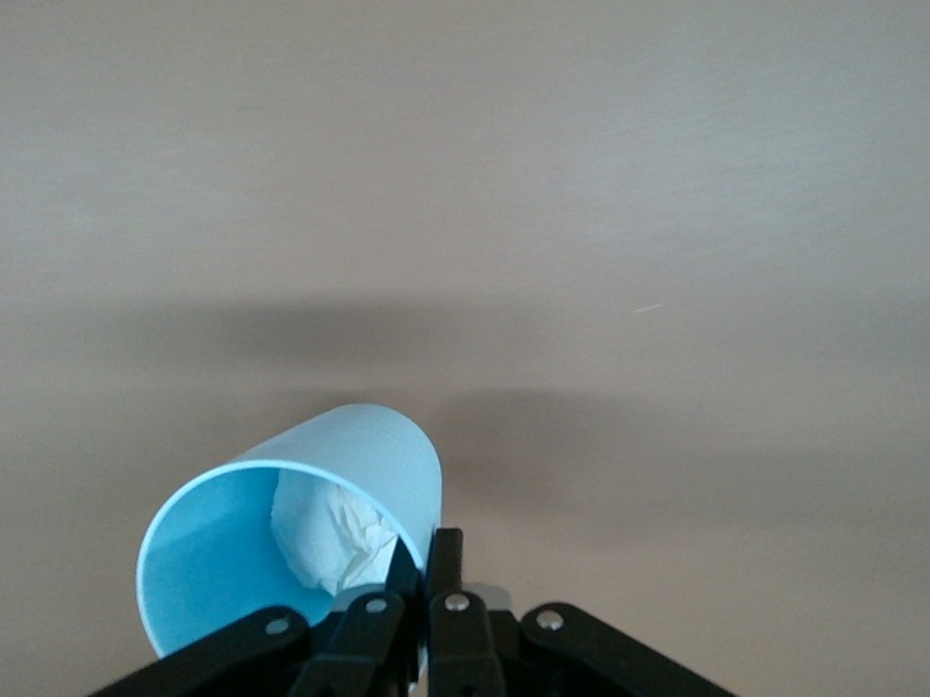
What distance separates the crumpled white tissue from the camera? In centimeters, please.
around 19.8 cm
